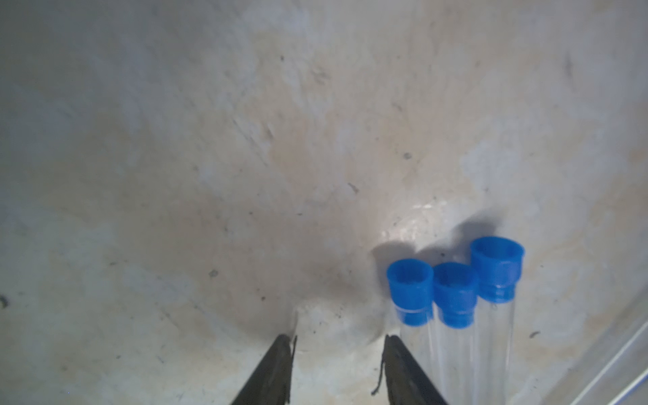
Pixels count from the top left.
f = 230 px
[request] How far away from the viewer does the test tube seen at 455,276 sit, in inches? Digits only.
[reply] 3.1
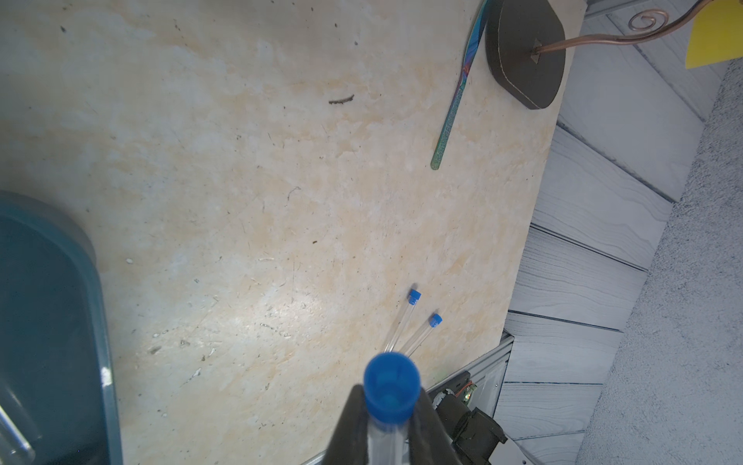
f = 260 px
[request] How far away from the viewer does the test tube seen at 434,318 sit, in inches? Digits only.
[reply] 18.0
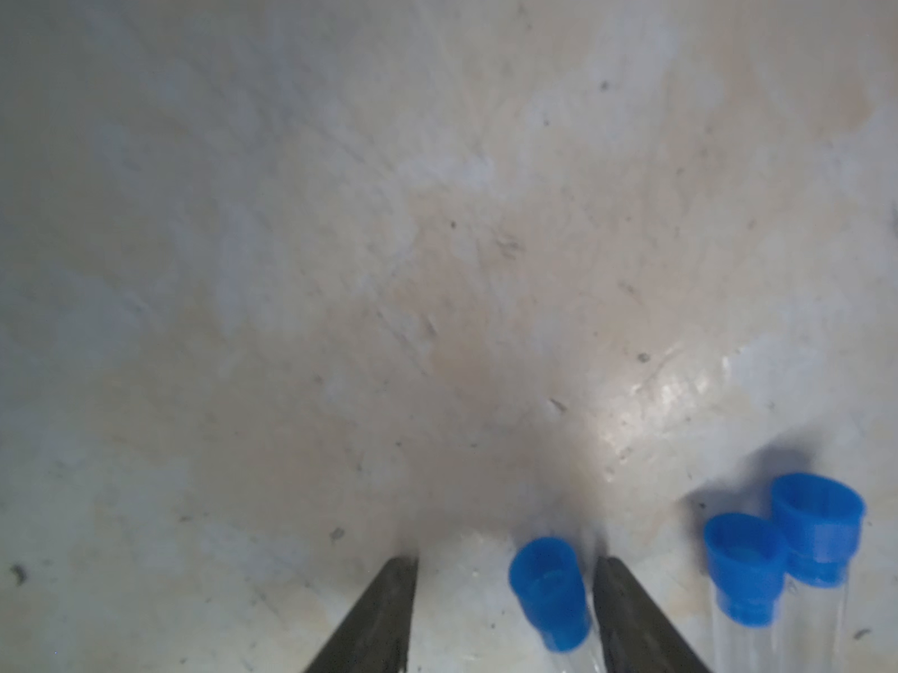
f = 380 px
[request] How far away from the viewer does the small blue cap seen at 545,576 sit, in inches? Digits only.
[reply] 3.2
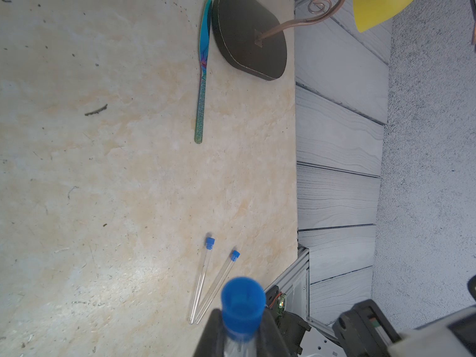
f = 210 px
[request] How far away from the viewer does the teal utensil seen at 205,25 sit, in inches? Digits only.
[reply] 14.0
